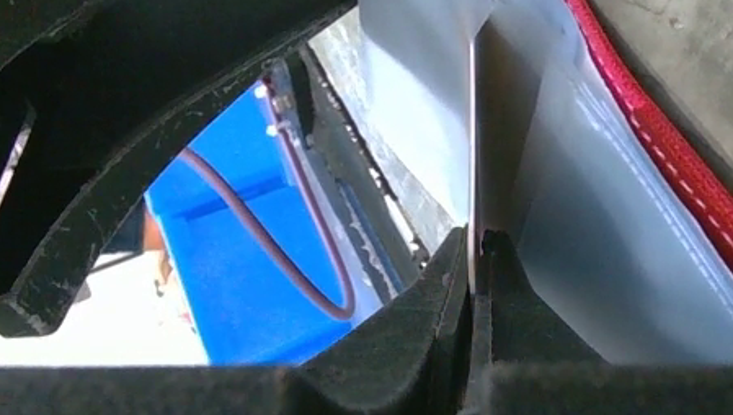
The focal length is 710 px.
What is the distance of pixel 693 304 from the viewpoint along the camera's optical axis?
0.325ft

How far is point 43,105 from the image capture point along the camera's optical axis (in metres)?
0.17

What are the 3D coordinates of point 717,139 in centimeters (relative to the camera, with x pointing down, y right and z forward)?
(-0.9, 4.7, 8.9)

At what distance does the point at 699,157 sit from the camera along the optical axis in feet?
0.31

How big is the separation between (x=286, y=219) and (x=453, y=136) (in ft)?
1.54

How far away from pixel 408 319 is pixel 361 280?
1.166 feet

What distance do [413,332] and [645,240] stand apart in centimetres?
4.1

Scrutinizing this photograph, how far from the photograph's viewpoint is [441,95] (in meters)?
0.16

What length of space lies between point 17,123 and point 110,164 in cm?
2.3

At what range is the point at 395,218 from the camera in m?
0.31

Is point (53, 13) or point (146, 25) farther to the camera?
point (146, 25)

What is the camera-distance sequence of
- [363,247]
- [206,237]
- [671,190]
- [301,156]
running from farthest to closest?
[206,237] > [301,156] > [363,247] > [671,190]

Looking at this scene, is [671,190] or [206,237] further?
[206,237]

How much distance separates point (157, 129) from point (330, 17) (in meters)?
0.05

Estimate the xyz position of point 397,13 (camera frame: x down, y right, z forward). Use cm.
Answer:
(-4.4, 0.7, 16.1)

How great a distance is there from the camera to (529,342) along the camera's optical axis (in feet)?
0.28

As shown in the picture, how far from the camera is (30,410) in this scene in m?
0.04

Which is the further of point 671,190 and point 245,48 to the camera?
point 245,48

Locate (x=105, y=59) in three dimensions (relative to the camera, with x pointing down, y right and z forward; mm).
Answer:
(-35, -60, 180)

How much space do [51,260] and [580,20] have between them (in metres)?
0.12

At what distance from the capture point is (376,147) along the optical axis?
0.976 feet

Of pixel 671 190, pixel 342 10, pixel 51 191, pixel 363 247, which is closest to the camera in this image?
pixel 671 190

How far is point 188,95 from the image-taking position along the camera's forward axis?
0.17 m
